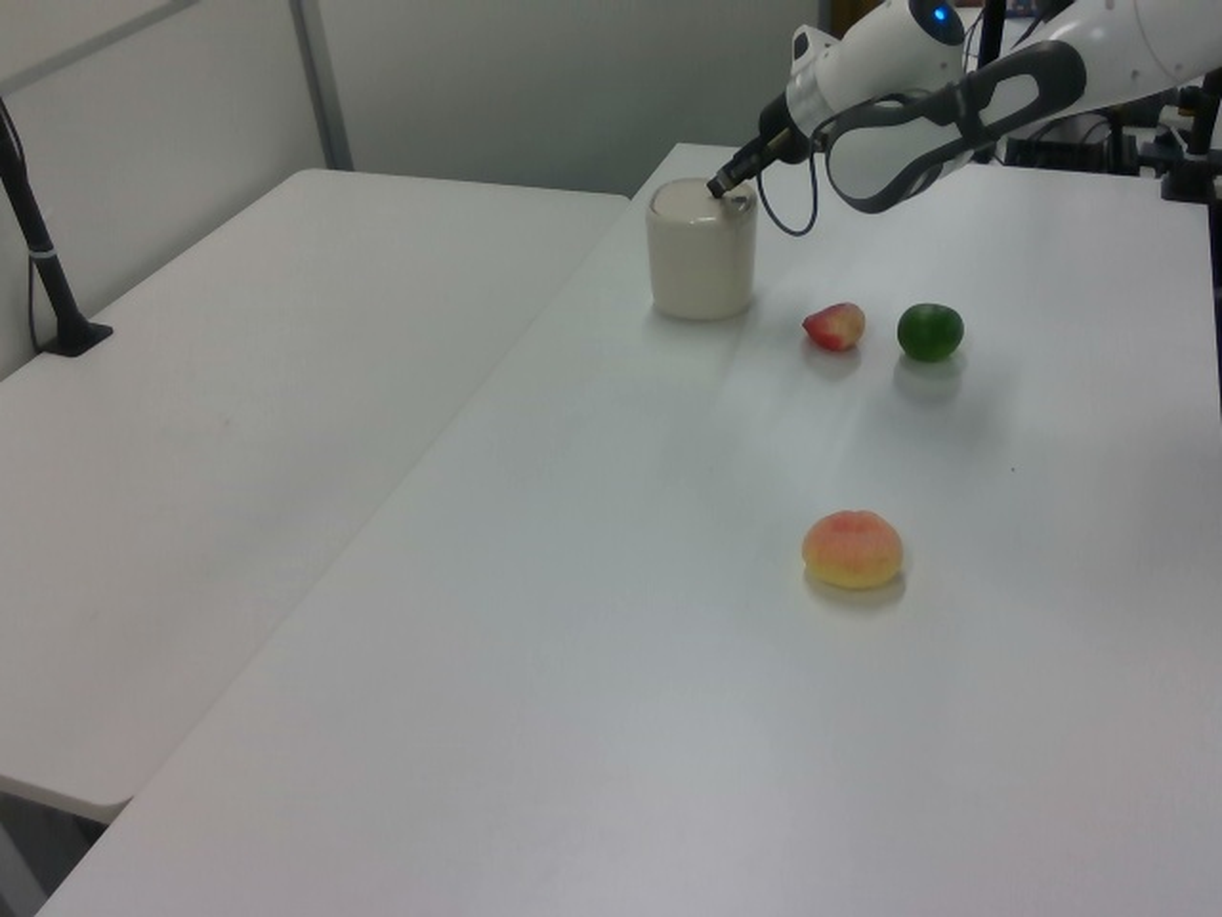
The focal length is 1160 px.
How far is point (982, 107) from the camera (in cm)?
102.8
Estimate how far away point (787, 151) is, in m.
1.281
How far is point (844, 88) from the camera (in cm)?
118.6
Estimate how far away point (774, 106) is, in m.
1.273
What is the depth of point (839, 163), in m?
1.124
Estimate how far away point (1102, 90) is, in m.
0.991
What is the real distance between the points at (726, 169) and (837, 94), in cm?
16.2
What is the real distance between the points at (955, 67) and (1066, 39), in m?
0.161
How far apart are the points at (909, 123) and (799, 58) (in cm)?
23.0
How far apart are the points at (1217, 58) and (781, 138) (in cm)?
44.6
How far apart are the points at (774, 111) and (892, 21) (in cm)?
18.0
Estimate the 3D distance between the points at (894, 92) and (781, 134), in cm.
14.1
